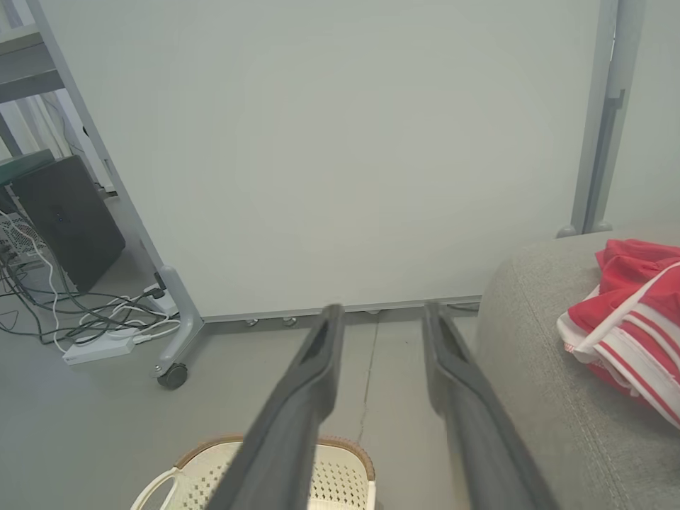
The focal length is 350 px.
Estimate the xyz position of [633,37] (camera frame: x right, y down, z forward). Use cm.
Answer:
(49.8, -37.2, 52.9)

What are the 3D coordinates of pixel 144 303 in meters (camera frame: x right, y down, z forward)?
(-0.648, 0.163, 1.231)

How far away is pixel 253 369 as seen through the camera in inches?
33.62

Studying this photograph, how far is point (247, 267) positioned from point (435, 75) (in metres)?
0.59

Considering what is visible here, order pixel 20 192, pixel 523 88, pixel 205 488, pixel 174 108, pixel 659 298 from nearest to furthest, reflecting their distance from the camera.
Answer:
pixel 659 298
pixel 205 488
pixel 523 88
pixel 174 108
pixel 20 192

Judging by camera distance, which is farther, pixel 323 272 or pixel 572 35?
pixel 323 272

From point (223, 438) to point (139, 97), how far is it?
0.63m

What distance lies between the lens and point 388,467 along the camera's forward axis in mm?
572

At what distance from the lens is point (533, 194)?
686 millimetres

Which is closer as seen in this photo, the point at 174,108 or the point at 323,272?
the point at 174,108

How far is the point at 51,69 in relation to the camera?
2.454 feet

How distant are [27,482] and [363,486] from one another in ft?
2.28

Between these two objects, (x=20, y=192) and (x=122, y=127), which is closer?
(x=122, y=127)

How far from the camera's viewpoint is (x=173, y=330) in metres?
1.08

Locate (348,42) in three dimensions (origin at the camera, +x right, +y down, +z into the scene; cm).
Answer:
(1.4, -36.6, 59.9)

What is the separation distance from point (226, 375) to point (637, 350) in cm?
82.2

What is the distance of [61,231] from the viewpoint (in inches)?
55.17

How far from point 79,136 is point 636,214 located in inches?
117.37

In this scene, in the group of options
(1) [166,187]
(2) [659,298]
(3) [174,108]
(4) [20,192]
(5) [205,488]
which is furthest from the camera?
(4) [20,192]

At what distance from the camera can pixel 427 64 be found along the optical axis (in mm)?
599

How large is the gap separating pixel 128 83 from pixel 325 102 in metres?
0.37

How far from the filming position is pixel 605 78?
569mm

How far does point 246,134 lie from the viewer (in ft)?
2.31
